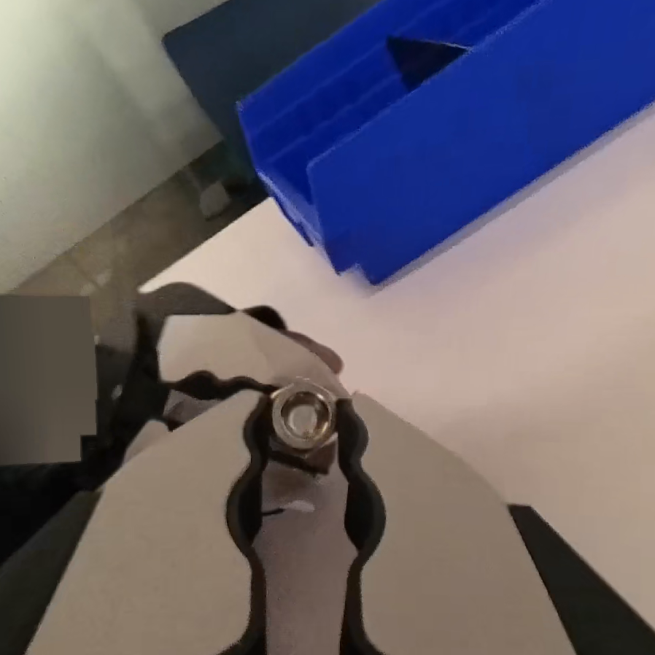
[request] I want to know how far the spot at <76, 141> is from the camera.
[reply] 1225 mm
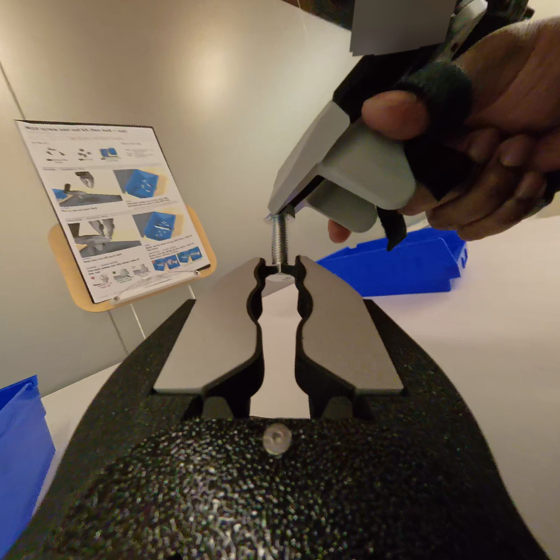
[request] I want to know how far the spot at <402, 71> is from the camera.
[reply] 99 mm
